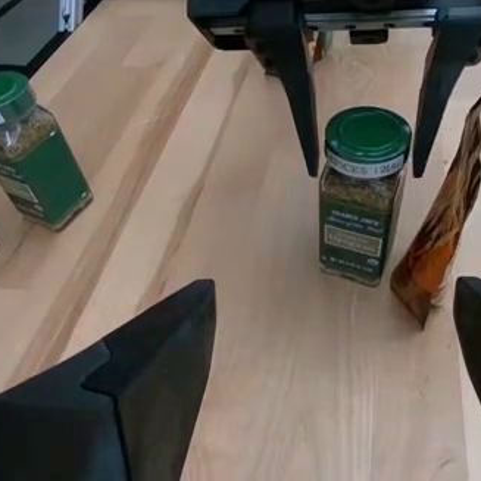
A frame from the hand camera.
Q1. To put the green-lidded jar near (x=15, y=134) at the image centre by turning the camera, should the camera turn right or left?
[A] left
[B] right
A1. [A]

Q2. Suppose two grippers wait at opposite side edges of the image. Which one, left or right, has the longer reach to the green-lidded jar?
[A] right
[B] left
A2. [A]

